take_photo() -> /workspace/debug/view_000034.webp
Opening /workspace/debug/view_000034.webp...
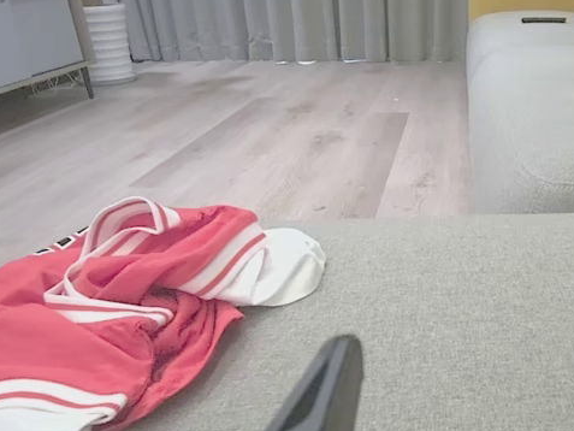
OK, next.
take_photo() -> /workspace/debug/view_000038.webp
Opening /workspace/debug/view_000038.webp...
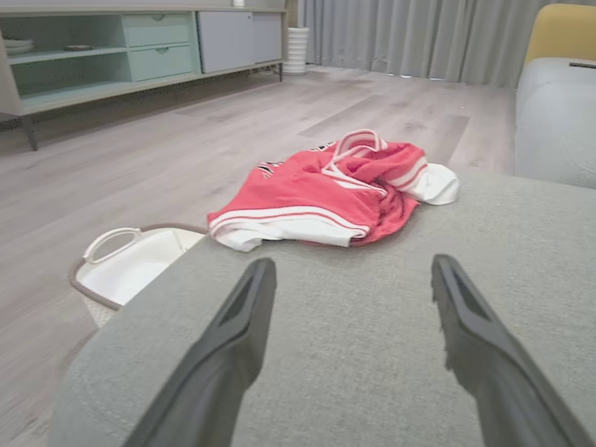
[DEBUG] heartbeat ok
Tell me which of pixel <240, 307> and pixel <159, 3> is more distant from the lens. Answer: Pixel <159, 3>
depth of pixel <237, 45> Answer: 2.61 m
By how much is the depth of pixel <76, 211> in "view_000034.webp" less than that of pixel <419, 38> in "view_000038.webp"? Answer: 1.87 m
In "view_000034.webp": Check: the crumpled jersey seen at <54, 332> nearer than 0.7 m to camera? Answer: Yes
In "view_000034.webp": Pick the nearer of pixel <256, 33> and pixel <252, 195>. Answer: Pixel <252, 195>
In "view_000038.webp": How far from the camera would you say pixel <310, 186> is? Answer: 0.38 m
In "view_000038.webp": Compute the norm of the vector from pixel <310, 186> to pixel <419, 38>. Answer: 3.86 m
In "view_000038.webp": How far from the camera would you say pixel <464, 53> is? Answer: 3.52 m
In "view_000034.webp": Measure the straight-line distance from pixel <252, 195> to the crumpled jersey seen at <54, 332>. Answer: 1.43 m
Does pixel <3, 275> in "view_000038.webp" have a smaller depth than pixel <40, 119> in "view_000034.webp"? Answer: Yes
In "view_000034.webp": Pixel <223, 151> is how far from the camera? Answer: 2.21 m
